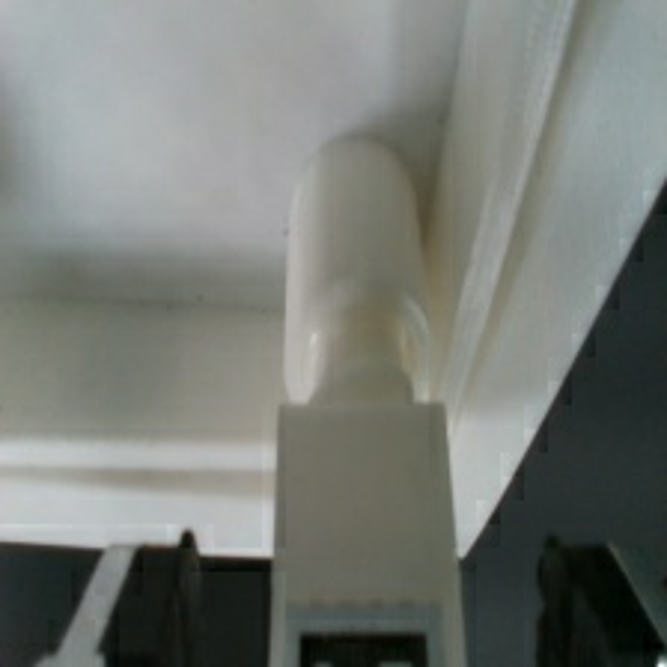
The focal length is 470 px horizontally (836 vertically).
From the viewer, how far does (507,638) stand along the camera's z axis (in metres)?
0.26

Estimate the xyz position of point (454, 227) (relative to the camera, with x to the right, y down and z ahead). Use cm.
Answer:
(2.5, -1.2, 10.4)

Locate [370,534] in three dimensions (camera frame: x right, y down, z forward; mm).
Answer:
(5, 19, 78)

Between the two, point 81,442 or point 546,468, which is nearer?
point 81,442

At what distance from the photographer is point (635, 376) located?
160 mm

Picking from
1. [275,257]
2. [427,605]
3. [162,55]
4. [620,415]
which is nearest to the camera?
[427,605]

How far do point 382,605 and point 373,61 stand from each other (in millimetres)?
64

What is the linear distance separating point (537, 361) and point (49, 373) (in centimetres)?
11.6

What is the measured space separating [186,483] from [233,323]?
26 mm

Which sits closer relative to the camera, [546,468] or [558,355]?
[558,355]

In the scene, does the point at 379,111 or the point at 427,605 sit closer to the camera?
the point at 427,605

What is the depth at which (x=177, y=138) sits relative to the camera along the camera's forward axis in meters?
0.11

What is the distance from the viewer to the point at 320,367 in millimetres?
93

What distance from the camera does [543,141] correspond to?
0.270ft

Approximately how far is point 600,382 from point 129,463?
0.484 ft

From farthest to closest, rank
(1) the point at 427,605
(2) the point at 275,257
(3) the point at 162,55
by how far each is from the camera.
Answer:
(2) the point at 275,257 → (3) the point at 162,55 → (1) the point at 427,605

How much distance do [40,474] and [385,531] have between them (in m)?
0.09

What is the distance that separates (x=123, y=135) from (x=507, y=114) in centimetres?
8.2

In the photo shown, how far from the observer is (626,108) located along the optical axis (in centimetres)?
7.5

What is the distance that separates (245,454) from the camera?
11.5cm

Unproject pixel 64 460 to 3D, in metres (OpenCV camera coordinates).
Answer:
(-0.066, 0.018, 0.113)

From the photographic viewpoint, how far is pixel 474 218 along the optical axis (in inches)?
3.67

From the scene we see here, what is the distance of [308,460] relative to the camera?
8.1cm
